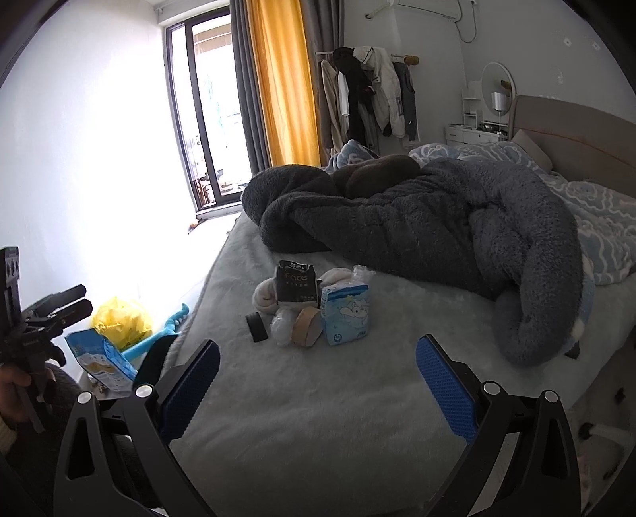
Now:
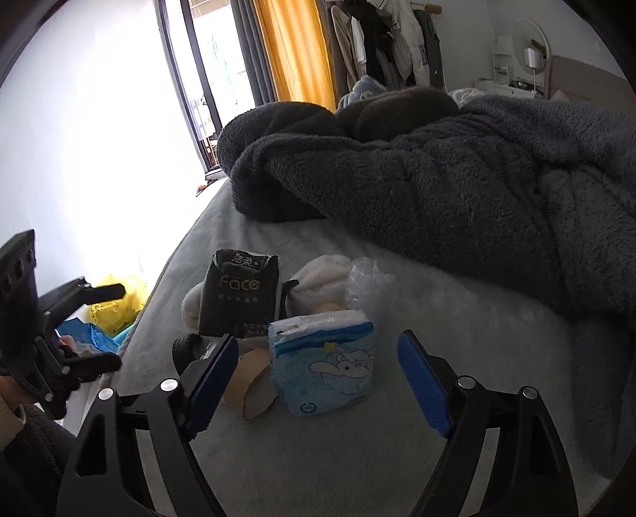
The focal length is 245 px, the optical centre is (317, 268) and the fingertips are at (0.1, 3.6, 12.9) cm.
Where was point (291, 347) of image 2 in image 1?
[333, 297]
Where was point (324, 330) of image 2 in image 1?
[347, 287]
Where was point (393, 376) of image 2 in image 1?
[380, 323]
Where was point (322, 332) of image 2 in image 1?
[346, 288]
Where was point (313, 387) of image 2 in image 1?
[340, 324]
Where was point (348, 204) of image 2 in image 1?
[345, 240]
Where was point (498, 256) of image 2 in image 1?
[435, 263]
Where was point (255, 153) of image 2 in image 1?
[284, 205]
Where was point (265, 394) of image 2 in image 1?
[315, 330]
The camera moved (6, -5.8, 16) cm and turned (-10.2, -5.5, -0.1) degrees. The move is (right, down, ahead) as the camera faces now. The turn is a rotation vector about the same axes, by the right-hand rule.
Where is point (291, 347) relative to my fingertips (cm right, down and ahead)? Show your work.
In image 1: (333, 297)
Lens distortion: small
With the camera's turn undone = (333, 297) rotated by (10.2, 5.5, 0.1) degrees = (357, 253)
Disparity in y = 253 - 347 = -94 px
Pixels from centre = 253 - 268 = -15 px
Depth = (focal length * move down - pixels from centre * move ahead) / disparity = (245 * (-5.8) - (-15) * 16) / (-94) = (-1421 - (-240)) / (-94) = -1181 / (-94) = 12.6 cm
Right of the camera ~ -1.4 cm
Down from the camera ~ 4.3 cm
From the fingertips = (right, down, depth) - fingertips = (-1.4, 4.3, 12.6) - (0.1, 3.6, 12.9) = (-1.5, 0.7, -0.3) cm
If I closed now, would that point be between the fingertips? yes
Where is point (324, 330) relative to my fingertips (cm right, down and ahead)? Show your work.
In image 1: (347, 287)
Lens distortion: small
With the camera's turn undone = (347, 287) rotated by (10.2, 5.5, 0.1) degrees = (371, 243)
Disparity in y = 243 - 330 = -87 px
Pixels from centre = 243 - 268 = -25 px
Depth = (focal length * move down - pixels from centre * move ahead) / disparity = (245 * (-5.8) - (-25) * 16) / (-87) = (-1421 - (-400)) / (-87) = -1021 / (-87) = 11.7 cm
Right of the camera = (x - centre x) * depth / focal length = (324 - 317) * 11.7 / 245 = 0.3 cm
Down from the camera = (y - centre y) * depth / focal length = (330 - 268) * 11.7 / 245 = 3.0 cm
From the fingertips = (right, down, depth) - fingertips = (0.3, 3.0, 11.7) - (0.1, 3.6, 12.9) = (0.2, -0.6, -1.2) cm
If I closed now, would that point be between the fingertips? yes
